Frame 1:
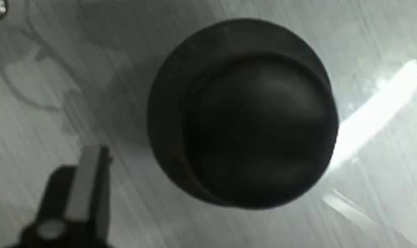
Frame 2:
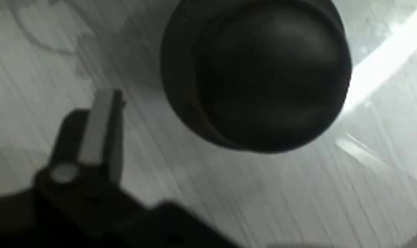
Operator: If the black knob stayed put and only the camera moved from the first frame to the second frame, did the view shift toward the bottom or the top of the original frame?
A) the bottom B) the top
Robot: A)
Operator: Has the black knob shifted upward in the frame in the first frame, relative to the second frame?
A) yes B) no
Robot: B)
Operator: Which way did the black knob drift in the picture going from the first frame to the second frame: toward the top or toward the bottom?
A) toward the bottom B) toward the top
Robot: B)
